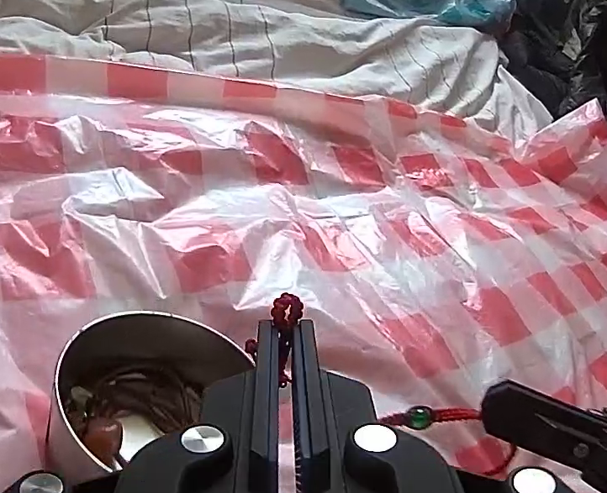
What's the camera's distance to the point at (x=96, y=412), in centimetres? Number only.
21.4
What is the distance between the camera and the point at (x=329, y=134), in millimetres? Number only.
540
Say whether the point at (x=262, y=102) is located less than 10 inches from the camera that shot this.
no
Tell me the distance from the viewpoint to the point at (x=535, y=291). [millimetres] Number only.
475
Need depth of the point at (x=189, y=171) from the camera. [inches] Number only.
15.5
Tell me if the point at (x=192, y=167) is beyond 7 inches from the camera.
yes
